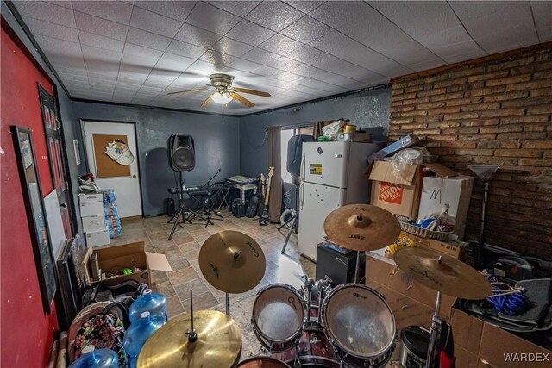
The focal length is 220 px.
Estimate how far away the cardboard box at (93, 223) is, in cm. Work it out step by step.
Edges: (82, 225), (105, 222)
Physical span ≈ 36.1 cm
Apparent span = √((105 − 82)² + (225 − 222)²) = 23 px
Depth = focal length × physical span / apparent span = 220 × 36.1 / 23 = 345.3 cm
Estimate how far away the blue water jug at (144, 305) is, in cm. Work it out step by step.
Edges: (127, 311), (167, 310)
Physical span ≈ 31.5 cm
Apparent span = √((167 − 127)² + (311 − 310)²) = 40 px
Depth = focal length × physical span / apparent span = 220 × 31.5 / 40 = 173.2 cm
